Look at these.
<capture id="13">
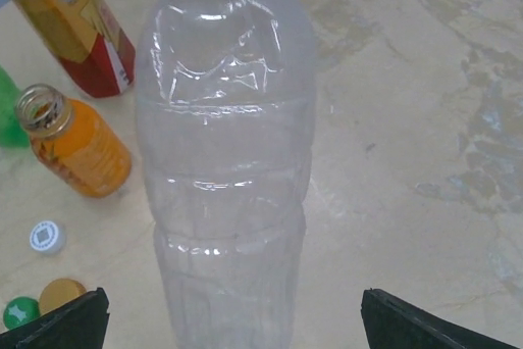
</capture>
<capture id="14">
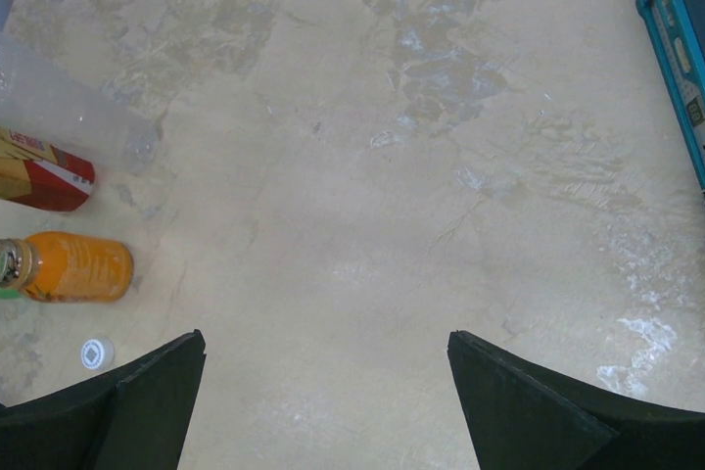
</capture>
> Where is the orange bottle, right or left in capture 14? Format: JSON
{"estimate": "left"}
